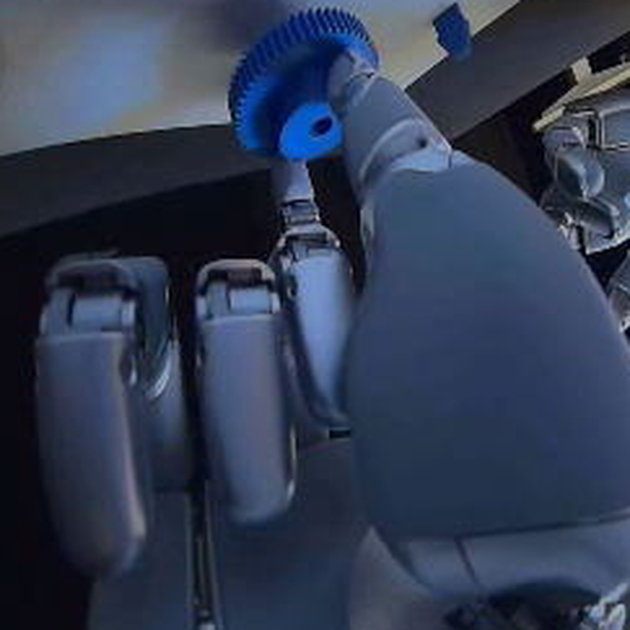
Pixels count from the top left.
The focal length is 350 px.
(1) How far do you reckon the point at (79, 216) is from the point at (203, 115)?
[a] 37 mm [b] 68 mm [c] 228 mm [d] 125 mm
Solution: [d]
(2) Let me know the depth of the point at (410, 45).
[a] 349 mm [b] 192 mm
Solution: [b]
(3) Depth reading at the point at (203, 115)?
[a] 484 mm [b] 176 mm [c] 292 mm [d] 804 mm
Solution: [b]
